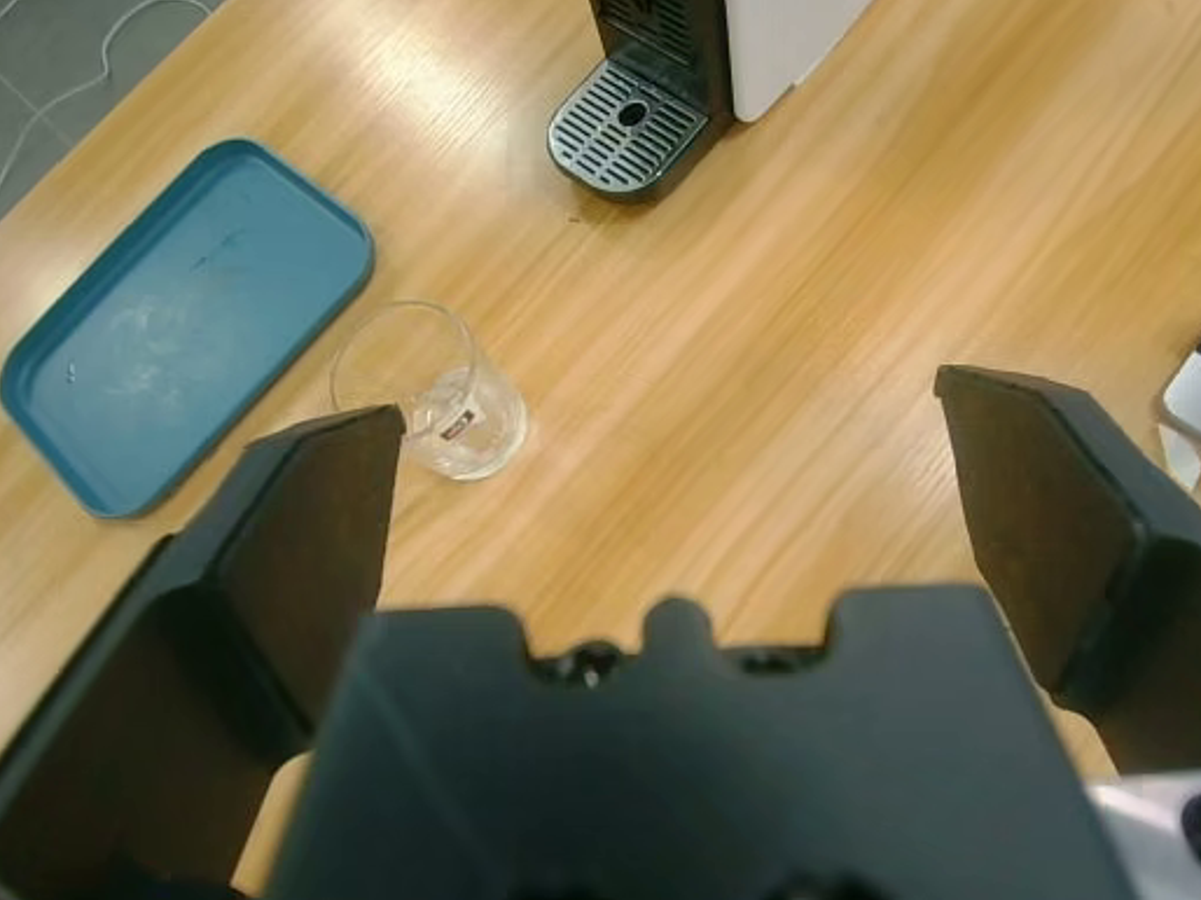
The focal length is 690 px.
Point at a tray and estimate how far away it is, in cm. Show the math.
Position in the image: (178, 319)
Endpoints: (51, 464), (311, 185)
Apparent span = √((311 − 51)² + (464 − 185)²) = 381 px
Physical span ≈ 24.0 cm
Depth = focal length × physical span ÷ apparent span = 690 × 24.0 ÷ 381 = 43.5 cm
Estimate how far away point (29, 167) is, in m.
1.60
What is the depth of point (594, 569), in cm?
37.1
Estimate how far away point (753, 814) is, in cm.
4.4
